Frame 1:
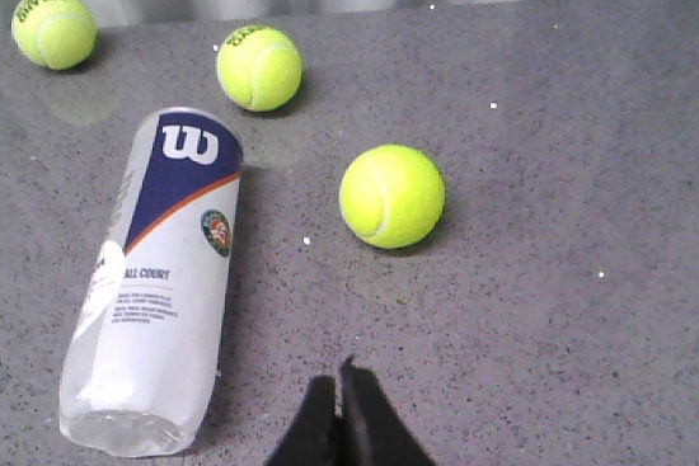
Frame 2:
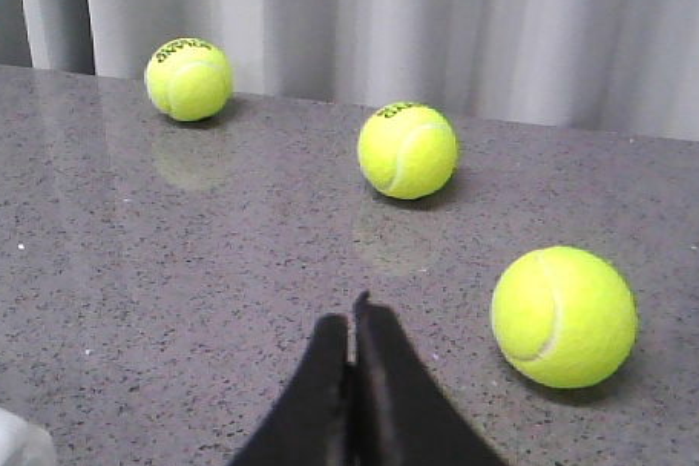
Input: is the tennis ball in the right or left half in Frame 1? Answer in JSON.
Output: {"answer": "left"}
